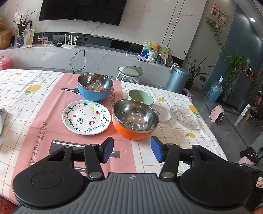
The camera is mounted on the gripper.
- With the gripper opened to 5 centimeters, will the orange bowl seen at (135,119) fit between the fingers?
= nope
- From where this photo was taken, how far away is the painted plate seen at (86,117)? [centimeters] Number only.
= 33.7
